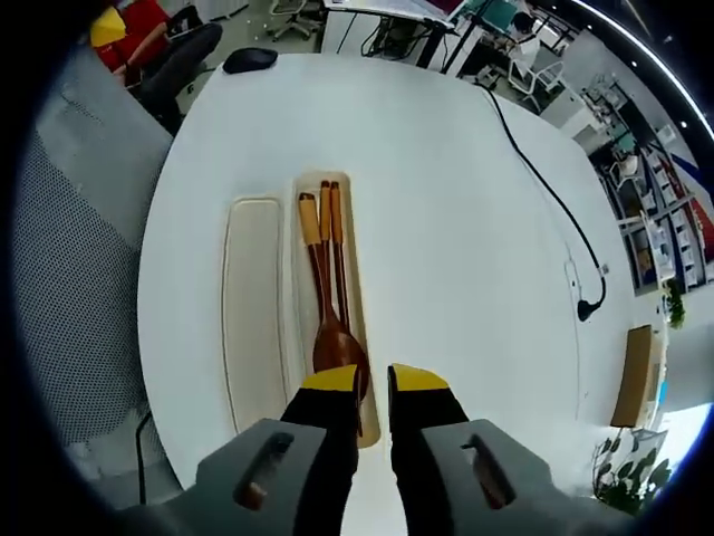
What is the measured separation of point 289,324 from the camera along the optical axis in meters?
0.180

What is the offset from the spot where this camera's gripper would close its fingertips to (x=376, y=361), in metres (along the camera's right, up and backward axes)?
(-0.005, -0.029, -0.060)

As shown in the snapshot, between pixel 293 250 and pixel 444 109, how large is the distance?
339 millimetres

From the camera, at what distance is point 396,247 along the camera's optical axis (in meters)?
0.224

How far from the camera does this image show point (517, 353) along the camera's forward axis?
0.223m

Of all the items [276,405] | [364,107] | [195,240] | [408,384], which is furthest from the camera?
[364,107]

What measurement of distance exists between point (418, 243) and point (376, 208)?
55 mm

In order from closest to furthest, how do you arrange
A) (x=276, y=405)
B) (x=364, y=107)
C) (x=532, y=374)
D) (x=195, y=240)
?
(x=276, y=405)
(x=195, y=240)
(x=532, y=374)
(x=364, y=107)

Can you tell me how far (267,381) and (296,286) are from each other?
0.085m

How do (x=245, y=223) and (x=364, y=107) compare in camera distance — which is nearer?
(x=245, y=223)

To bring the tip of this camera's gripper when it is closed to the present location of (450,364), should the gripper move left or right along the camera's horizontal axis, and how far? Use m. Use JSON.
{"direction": "right", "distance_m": 0.066}

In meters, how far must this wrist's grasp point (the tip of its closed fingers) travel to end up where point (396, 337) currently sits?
0.073

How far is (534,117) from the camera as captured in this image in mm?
469

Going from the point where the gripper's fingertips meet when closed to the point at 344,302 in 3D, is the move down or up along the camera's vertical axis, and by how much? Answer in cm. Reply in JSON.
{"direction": "up", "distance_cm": 2.3}

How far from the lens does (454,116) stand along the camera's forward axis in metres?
0.327

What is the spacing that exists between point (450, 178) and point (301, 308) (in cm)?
23.0

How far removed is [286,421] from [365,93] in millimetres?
386

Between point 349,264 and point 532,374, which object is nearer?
point 349,264

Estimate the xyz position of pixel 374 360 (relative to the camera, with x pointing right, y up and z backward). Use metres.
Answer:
(0.004, -0.083, -0.188)

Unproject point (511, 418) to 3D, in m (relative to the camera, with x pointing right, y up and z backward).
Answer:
(0.170, -0.187, -0.197)

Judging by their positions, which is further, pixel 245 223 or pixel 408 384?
pixel 245 223

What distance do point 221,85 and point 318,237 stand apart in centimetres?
33.7

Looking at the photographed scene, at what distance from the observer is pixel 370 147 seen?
0.256 m

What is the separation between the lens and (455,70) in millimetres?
1387

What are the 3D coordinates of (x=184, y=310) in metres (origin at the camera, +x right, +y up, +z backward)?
(-0.164, -0.044, -0.159)

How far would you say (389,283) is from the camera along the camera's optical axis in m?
0.212

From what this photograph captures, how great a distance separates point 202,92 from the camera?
234 millimetres
